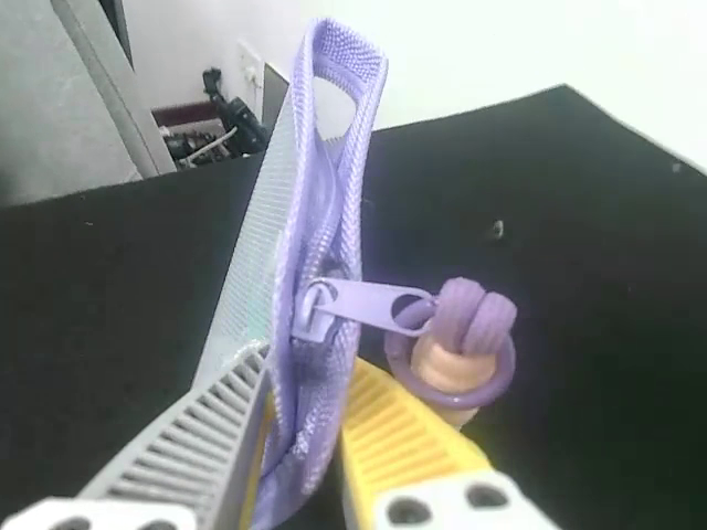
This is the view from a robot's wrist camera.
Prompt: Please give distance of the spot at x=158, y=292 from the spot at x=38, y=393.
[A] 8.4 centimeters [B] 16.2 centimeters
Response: A

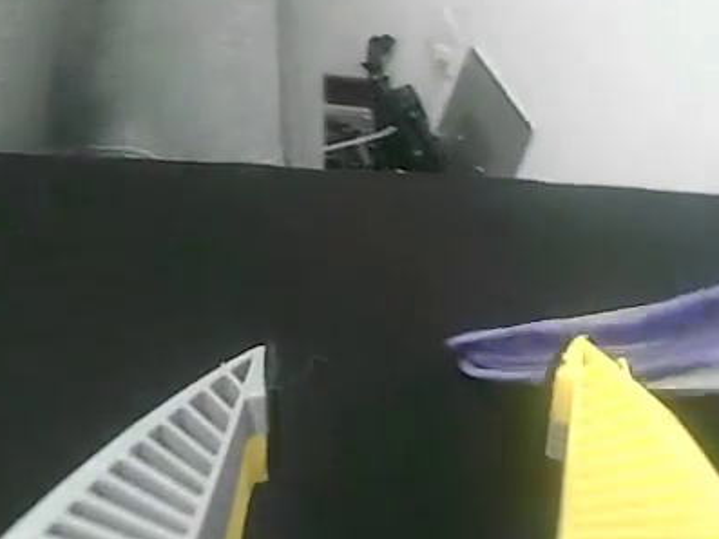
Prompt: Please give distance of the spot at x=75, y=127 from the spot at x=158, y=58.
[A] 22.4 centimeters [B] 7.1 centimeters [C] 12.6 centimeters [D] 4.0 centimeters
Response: B

